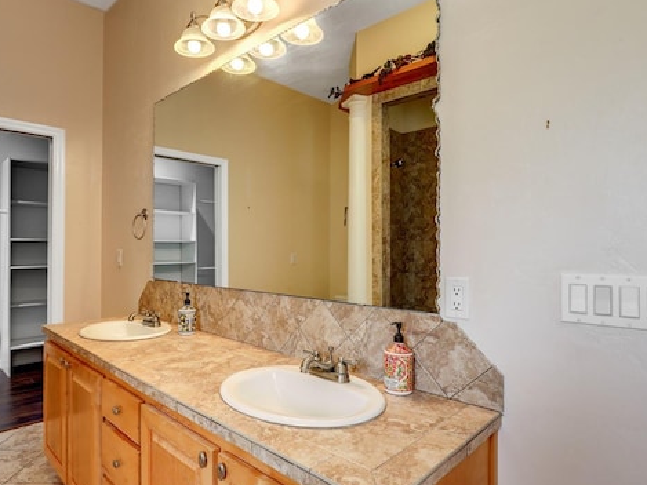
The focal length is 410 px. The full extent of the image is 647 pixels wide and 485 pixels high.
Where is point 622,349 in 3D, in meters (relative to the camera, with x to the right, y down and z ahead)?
(0.65, 0.24, 0.96)

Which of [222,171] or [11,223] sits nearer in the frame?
[222,171]

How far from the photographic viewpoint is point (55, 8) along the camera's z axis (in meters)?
2.76

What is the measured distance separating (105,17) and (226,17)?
6.33 ft

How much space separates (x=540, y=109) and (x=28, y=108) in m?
3.04

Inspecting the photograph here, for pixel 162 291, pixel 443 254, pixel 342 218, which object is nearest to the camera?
pixel 443 254

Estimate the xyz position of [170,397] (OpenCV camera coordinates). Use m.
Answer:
(-0.44, 0.45, 1.13)

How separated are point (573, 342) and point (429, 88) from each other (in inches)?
31.2

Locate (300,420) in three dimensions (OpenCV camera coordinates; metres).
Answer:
(-0.06, 0.42, 0.96)

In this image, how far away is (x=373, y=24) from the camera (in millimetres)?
1411

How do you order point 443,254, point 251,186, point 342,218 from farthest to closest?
point 251,186
point 342,218
point 443,254

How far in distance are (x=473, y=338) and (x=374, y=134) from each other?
0.73 metres

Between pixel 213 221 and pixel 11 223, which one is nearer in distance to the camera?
pixel 213 221

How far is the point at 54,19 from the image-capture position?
2747 mm

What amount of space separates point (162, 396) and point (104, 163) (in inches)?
93.3

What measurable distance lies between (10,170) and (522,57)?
423 cm

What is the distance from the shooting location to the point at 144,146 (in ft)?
8.18

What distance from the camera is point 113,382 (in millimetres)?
1437

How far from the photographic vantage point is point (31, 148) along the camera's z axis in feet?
12.4

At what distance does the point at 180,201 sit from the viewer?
7.20ft

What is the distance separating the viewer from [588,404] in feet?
3.27

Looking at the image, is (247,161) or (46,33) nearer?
(247,161)

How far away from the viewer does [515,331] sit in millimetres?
1093
